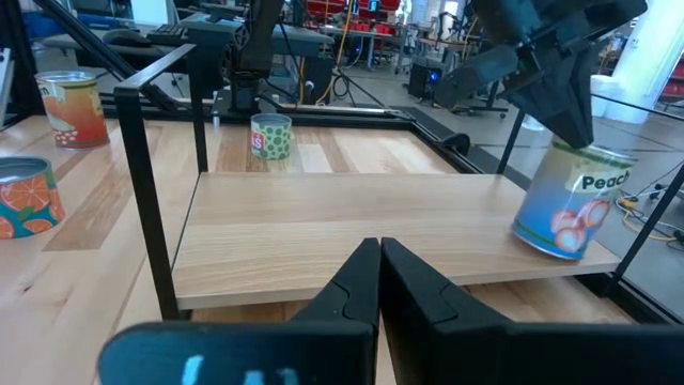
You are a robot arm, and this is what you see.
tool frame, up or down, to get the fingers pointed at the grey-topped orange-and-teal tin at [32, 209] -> Down
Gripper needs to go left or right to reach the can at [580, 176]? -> Right
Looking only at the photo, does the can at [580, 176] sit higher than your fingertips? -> Yes
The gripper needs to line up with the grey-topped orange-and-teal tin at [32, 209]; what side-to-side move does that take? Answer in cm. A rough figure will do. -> Left by 31 centimetres
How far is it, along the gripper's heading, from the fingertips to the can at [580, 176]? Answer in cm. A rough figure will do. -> 19 centimetres
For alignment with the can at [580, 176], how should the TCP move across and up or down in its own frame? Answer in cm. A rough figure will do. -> Right by 19 centimetres, down by 3 centimetres
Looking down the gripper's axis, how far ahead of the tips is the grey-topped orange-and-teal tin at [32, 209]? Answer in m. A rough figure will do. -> 0.20 metres
